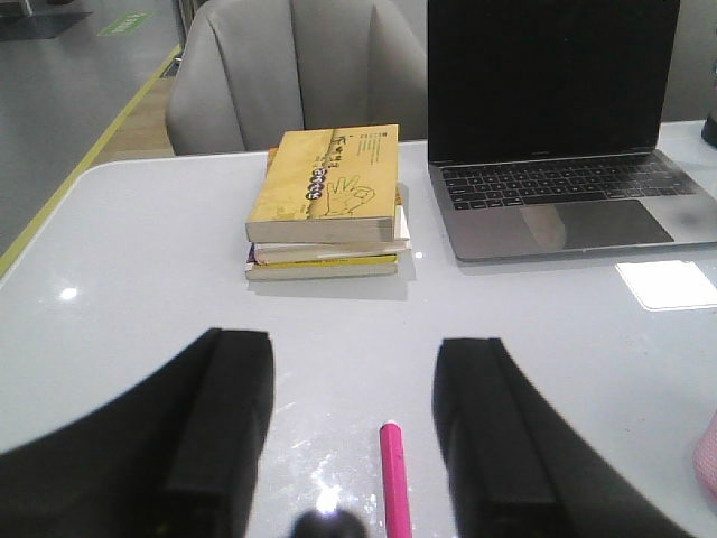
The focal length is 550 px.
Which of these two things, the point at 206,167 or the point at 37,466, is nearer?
the point at 37,466

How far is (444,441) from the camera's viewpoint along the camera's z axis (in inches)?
4.05

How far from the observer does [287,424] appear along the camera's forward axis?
417 mm

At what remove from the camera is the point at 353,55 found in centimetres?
99.9

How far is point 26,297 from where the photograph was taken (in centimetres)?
55.8

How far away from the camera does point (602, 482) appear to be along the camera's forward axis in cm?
7.2

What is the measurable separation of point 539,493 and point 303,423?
36.8 cm

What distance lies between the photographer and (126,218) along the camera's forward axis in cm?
67.2

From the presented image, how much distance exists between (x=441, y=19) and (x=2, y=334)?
0.57 metres

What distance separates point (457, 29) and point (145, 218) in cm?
43.6

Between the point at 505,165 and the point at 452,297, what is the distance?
0.852ft

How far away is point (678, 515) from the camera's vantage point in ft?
1.14

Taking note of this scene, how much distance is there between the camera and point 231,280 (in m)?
0.56

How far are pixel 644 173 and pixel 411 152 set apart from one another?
0.964 ft

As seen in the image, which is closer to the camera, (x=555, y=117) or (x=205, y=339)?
(x=205, y=339)

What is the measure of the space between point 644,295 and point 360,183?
0.954 ft

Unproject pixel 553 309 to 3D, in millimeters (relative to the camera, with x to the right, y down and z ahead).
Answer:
(176, 60, 501)

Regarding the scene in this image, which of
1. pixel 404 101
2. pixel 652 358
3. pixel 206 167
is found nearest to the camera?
pixel 652 358

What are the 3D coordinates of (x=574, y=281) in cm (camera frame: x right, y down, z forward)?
(20.6, 3.6, 53.0)

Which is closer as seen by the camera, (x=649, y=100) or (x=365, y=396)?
(x=365, y=396)

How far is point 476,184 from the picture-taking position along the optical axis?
0.67 m

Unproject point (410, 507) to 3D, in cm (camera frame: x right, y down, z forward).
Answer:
(3.3, 17.2, 36.2)

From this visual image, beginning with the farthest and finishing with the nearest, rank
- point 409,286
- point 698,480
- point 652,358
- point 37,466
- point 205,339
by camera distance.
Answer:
point 409,286
point 652,358
point 698,480
point 205,339
point 37,466
